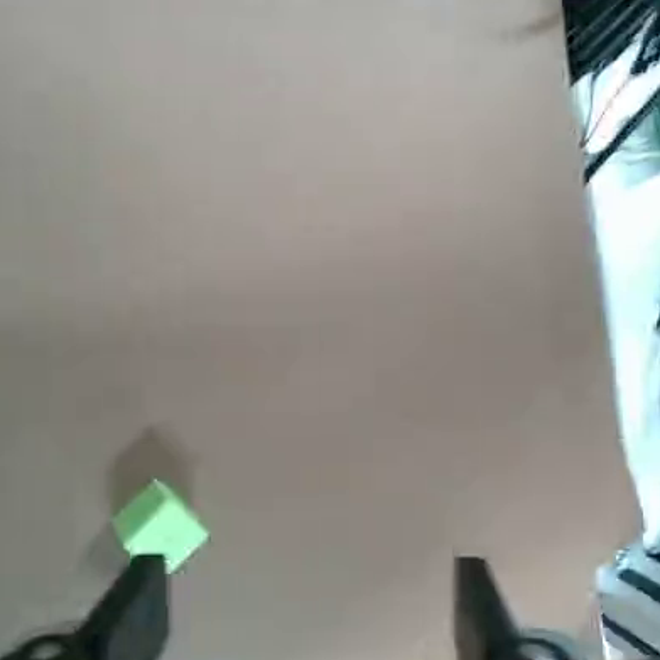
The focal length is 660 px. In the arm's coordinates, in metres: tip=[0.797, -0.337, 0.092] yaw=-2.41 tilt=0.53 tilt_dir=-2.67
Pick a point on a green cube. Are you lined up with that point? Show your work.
Green cube: at (161, 524)
Going straight down, the gripper lands at: (211, 460)
Gap right in the picture ~ -0.023 m
Gap up in the picture ~ -0.006 m
Picture right, in the arm's axes = (cos(yaw), sin(yaw)) = (cos(-2.41), sin(-2.41)) = (-0.744, -0.668)
Picture up, in the arm's axes = (-sin(yaw), cos(yaw)) = (0.668, -0.744)
Move = gap right * picture right + gap up * picture up = -0.023 * (-0.744, -0.668) + (-0.006) * (0.668, -0.744) = (0.013, 0.020) m
New position = tip + move = (0.797, -0.337) + (0.013, 0.020) = (0.810, -0.317) m
Length of the move = sqrt(0.013**2 + 0.020**2) = 0.024 m
Lined up (within 0.02 m)? 0.024 >= 0.02, so no
